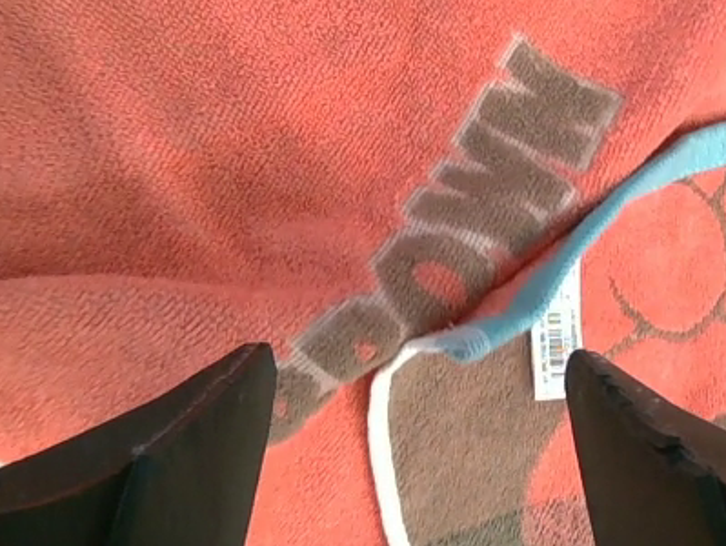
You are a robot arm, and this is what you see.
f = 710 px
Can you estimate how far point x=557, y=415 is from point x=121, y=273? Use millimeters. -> about 137 millimeters
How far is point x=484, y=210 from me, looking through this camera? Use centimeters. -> about 19.4 centimeters
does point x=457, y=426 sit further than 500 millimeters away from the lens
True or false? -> false
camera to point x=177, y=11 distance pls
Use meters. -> about 0.179 meters
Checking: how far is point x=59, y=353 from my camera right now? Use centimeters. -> about 17.0 centimeters
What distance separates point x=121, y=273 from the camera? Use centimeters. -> about 18.6 centimeters
